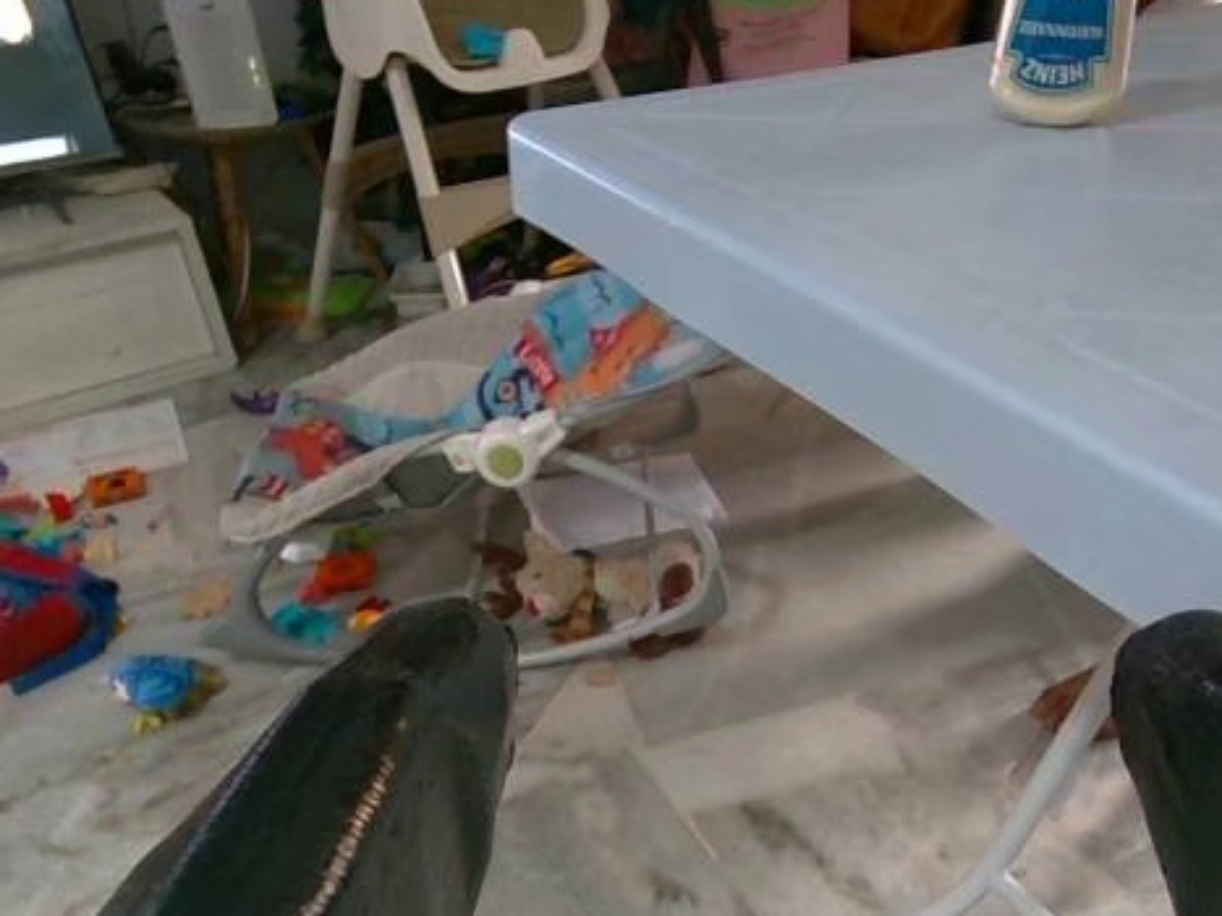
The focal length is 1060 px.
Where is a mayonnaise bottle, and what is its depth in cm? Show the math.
Location: (1066, 37)
Edge pixels: (997, 34), (1132, 50)
Apparent size = sqrt((1132 - 997)^2 + (50 - 34)^2) = 136 px
Physical size: about 5.9 cm
Distance from the camera = focal length * physical size / apparent size = 1060 * 5.9 / 136 = 46.0 cm
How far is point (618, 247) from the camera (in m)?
0.438
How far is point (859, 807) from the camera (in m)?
1.106
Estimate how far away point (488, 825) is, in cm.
9.5
